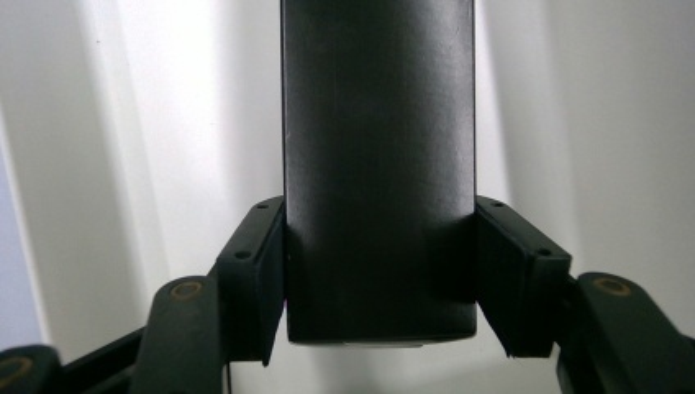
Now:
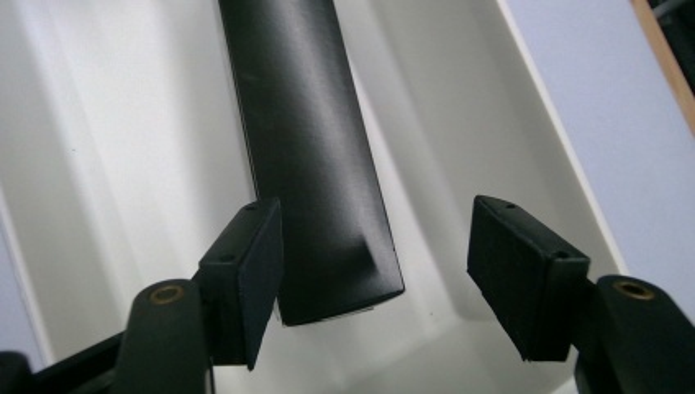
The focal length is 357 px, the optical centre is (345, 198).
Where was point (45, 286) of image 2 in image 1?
[37, 207]
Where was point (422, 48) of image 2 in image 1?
out of view
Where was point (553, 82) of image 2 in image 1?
out of view
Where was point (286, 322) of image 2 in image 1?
[292, 339]
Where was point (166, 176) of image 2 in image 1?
[200, 94]
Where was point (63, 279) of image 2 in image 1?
[63, 201]
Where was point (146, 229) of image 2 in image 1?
[169, 155]
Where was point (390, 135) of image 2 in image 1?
[505, 87]
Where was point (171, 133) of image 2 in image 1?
[214, 38]
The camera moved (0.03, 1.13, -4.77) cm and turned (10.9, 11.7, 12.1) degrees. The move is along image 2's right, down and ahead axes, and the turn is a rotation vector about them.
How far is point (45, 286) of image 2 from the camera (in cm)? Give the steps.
Same point in image 1: (37, 207)
Lens distortion: small
With the camera's turn undone = (37, 207) rotated by (-10.9, -11.7, -12.1) degrees = (-120, 381)
Disparity in x = -120 − 45 = -165 px
Pixels from centre = -120 − 345 = -465 px
Depth = (focal length × move right − pixels from centre × move ahead) / disparity = (357 × 0.03 − (-465) × (-4.77)) / (-165) = (10.71 − 2218.05) / (-165) = -2207.34 / (-165) = 13.4 cm
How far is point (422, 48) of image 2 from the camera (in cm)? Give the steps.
Same point in image 1: out of view, so can't triangulate
Depth by eye ≈ 19.7 cm
